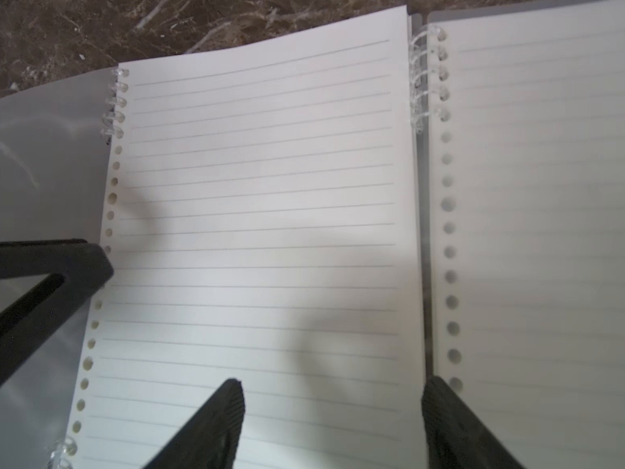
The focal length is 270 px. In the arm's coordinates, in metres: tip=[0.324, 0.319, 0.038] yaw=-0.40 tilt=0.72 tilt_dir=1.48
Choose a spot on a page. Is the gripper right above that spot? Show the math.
Page: pixel (575, 144)
Going straight down, the gripper lands at: (347, 374)
Offset right in the picture ~ 0.096 m
Offset up in the picture ~ 0.088 m
Picture right, in the arm's axes = (cos(yaw), sin(yaw)) = (cos(-0.40), sin(-0.40)) = (0.921, -0.389)
Picture up, in the arm's axes = (-sin(yaw), cos(yaw)) = (0.389, 0.921)
Move = offset right * picture right + offset up * picture up = 0.096 * (0.921, -0.389) + 0.088 * (0.389, 0.921) = (0.123, 0.044) m
Target = tip + move = (0.324, 0.319) + (0.123, 0.044) = (0.447, 0.363) m
Length of the move = sqrt(0.123**2 + 0.044**2) = 0.131 m
Lined up (within 0.02 m)? 0.131 >= 0.02, so no
